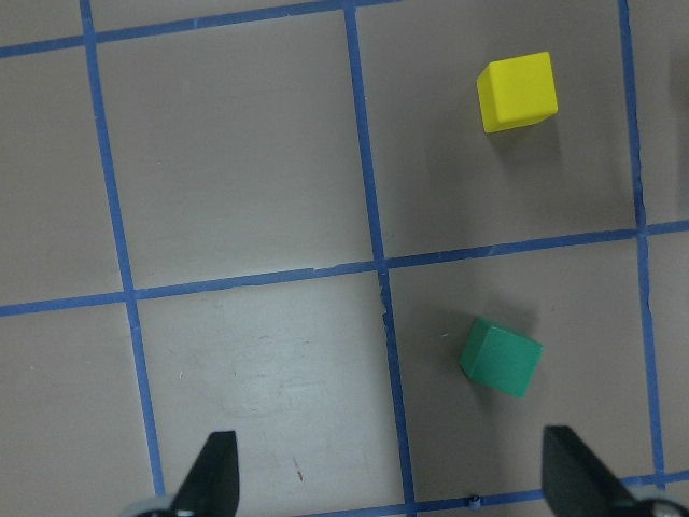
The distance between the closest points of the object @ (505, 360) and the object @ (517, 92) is 160 millimetres.
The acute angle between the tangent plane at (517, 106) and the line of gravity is 88 degrees.
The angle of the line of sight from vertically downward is 4 degrees.
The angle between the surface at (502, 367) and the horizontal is 1 degree.
